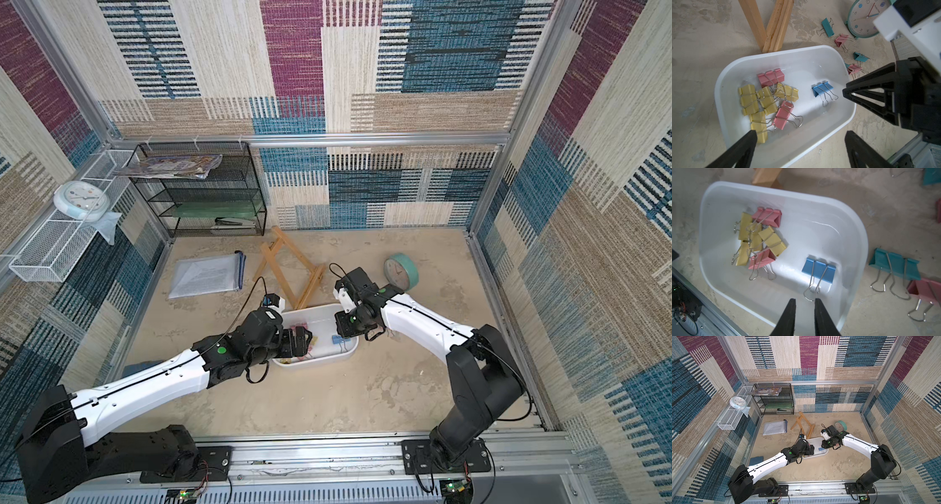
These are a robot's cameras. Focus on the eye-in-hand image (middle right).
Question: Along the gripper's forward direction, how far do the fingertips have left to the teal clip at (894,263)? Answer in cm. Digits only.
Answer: 4.4

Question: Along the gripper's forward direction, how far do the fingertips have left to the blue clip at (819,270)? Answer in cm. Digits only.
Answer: 6.7

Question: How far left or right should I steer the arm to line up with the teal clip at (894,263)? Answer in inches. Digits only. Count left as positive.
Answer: -4.7

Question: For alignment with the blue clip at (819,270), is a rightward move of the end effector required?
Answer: yes

